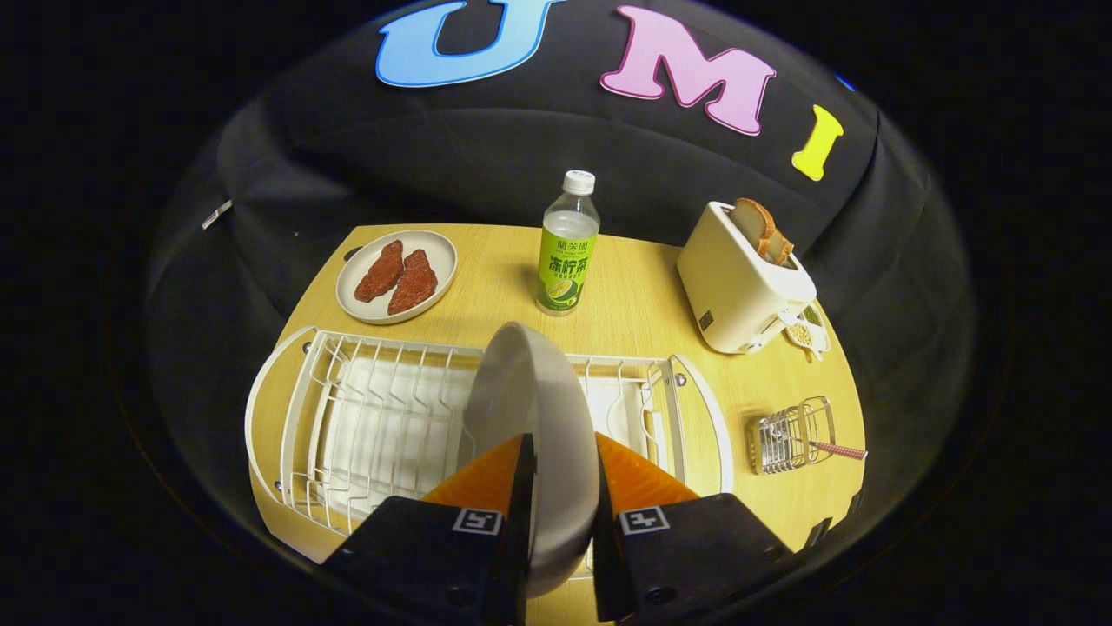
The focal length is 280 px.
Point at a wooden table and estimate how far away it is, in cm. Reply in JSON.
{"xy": [644, 314], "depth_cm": 39.4}
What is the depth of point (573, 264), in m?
0.302
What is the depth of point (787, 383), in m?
0.337
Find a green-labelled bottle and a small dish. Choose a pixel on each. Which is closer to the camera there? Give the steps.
Green-labelled bottle: at (567, 248), depth ≈ 28.3 cm
Small dish: at (808, 335), depth ≈ 38.8 cm
Comparison: 28.3 < 38.8
Closer to the camera: green-labelled bottle
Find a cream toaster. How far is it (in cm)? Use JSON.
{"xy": [738, 282], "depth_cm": 30.5}
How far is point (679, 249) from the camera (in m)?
0.513
